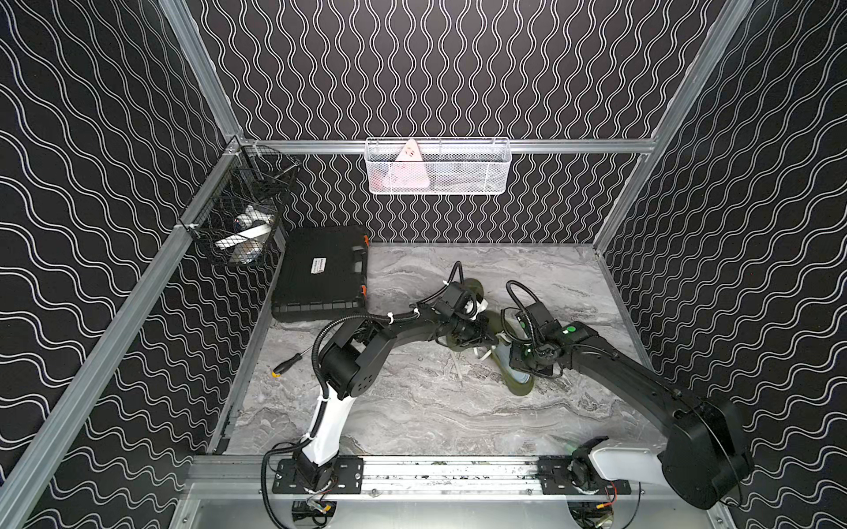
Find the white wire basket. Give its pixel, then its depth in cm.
(387, 175), 89.7 cm
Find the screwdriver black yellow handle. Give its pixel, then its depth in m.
(276, 373), 0.903 m
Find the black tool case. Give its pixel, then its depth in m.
(324, 273), 1.059 m
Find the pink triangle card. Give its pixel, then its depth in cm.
(406, 172), 88.4 cm
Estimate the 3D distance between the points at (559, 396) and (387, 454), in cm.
47.1
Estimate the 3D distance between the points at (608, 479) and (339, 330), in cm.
58.0
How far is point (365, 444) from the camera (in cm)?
81.0
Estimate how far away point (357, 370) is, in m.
0.541
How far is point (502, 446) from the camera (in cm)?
80.2
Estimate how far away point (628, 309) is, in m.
1.101
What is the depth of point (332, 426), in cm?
59.9
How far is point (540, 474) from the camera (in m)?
0.761
